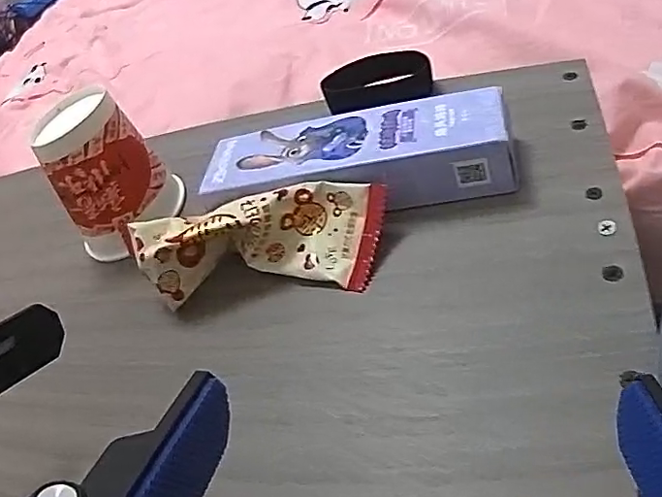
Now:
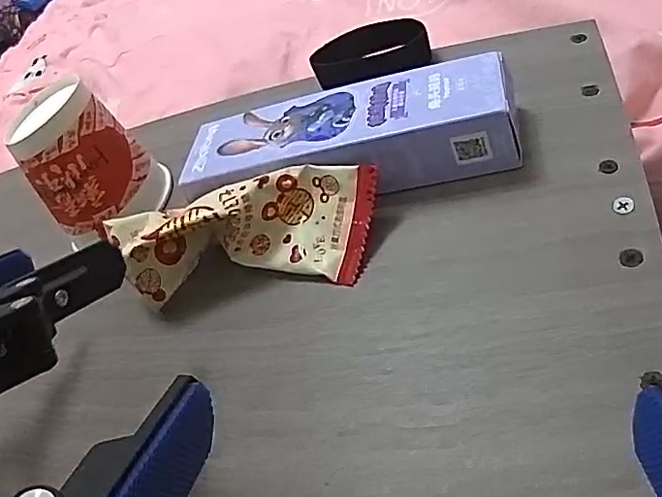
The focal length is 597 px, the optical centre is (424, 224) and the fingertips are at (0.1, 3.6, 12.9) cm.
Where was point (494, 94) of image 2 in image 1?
[495, 125]
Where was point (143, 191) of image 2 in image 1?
[160, 199]
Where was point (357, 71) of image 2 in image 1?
[364, 97]
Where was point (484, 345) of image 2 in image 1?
[480, 346]
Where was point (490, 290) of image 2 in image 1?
[486, 298]
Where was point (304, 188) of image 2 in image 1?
[319, 203]
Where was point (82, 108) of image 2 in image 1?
[108, 117]
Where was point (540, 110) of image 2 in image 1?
[534, 141]
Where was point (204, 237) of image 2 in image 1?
[222, 243]
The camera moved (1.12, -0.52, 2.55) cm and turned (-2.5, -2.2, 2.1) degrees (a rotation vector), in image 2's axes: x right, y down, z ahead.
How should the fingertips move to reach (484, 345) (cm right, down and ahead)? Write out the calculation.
Same point in image 1: (480, 346)
Lens distortion: small
With the camera's turn undone = (480, 346) rotated by (2.5, 2.2, -2.1) degrees = (507, 317)
Parallax in y = 317 − 345 = -28 px
Pixels from centre = 317 − 224 = 93 px
Depth = (focal length × move down − pixels from centre × move ahead) / parallax = (597 × (-0.52) − 93 × 2.55) / (-28) = (-310.44 − 237.15) / (-28) = -547.59 / (-28) = 19.6 cm
Right of the camera = (x − centre x) × depth / focal length = (484 − 424) × 19.6 / 597 = 2.0 cm
Down from the camera = (y − centre y) × depth / focal length = (345 − 224) × 19.6 / 597 = 4.0 cm
Offset = (right, down, depth) − fingertips = (2.0, 4.0, 19.6) − (0.1, 3.6, 12.9) = (1.9, 0.4, 6.7) cm
If I closed now, would that point be between the fingertips? no
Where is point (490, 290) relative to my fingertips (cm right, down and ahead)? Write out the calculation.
Same point in image 1: (486, 298)
Lens distortion: small
With the camera's turn undone = (486, 298) rotated by (2.5, 2.2, -2.1) degrees = (511, 269)
Parallax in x = 511 − 490 = 21 px
Pixels from centre = 511 − 424 = 87 px
Depth = (focal length × move right − pixels from centre × move ahead) / parallax = (597 × 1.12 − 87 × 2.55) / 21 = (668.64 − 221.85) / 21 = 446.79 / 21 = 21.3 cm
Right of the camera = (x − centre x) × depth / focal length = (490 − 424) × 21.3 / 597 = 2.4 cm
Down from the camera = (y − centre y) × depth / focal length = (290 − 224) × 21.3 / 597 = 2.4 cm
Offset = (right, down, depth) − fingertips = (2.4, 2.4, 21.3) − (0.1, 3.6, 12.9) = (2.3, -1.2, 8.4) cm
If I closed now, would that point be between the fingertips? no
